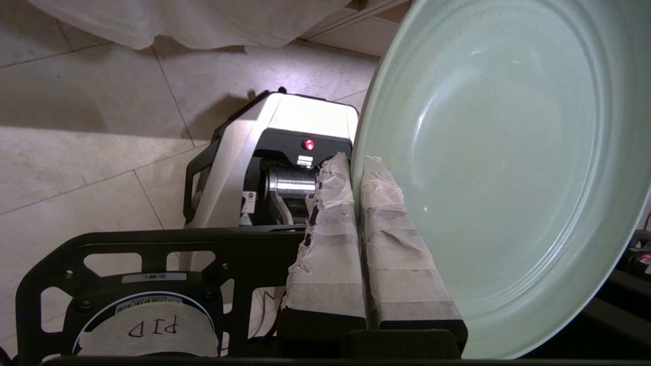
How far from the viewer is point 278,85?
104.7cm

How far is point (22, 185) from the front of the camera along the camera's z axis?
84.2 centimetres

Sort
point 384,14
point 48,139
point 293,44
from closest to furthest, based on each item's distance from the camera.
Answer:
point 384,14 < point 48,139 < point 293,44

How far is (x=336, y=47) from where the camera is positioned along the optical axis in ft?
3.263

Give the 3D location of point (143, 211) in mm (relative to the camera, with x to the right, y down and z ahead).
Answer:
(-551, 70, 988)

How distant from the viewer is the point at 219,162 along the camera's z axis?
817 mm

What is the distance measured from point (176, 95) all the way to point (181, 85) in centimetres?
3.0

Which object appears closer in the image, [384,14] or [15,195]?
[384,14]

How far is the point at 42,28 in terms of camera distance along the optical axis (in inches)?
30.55

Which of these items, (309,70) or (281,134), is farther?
(309,70)

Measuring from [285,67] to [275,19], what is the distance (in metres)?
0.372

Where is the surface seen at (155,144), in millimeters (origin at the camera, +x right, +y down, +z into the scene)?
(-496, -127, 950)

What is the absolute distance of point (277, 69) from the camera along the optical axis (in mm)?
1032

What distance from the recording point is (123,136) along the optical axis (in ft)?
2.986

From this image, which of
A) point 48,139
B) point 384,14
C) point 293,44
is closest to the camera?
point 384,14

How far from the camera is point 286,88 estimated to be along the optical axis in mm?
1059

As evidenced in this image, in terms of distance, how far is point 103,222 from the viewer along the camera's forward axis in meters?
0.951

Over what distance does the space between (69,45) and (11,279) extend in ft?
2.127

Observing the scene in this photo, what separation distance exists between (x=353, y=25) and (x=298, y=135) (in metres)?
0.292

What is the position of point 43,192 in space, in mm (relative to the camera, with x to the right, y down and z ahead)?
(-752, 12, 866)

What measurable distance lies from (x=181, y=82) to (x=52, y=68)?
293 mm

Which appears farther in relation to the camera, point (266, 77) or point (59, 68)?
point (266, 77)

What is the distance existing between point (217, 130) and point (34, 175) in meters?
0.494
